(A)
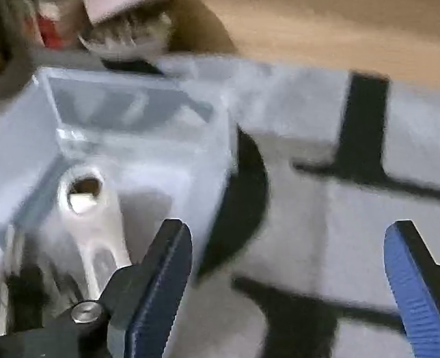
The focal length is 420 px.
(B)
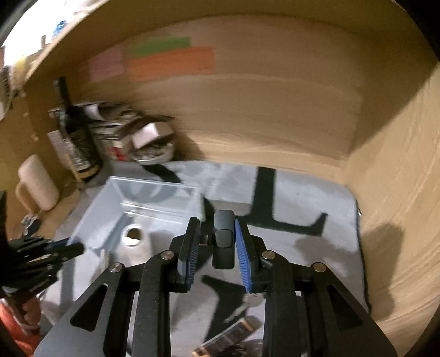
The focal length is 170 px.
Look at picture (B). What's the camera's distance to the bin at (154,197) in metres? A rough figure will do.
0.27m
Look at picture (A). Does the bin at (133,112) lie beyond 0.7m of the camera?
no
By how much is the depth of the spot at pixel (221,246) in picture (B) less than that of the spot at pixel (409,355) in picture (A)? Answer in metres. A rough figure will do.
0.10m
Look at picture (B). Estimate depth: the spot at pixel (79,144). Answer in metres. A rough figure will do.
0.27m
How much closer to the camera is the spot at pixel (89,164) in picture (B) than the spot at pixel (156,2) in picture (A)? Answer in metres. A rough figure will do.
0.13m
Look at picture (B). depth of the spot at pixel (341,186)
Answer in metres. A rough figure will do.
0.28m
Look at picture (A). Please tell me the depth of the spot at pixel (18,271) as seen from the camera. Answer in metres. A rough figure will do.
0.26m
